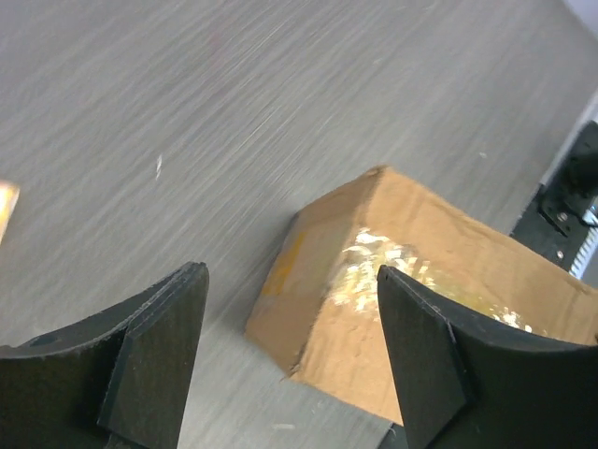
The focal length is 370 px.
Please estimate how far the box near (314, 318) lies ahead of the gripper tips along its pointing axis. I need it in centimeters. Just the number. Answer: 1.6
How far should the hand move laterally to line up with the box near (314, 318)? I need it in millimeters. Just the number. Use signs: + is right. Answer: +12
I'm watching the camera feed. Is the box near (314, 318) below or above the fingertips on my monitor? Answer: below
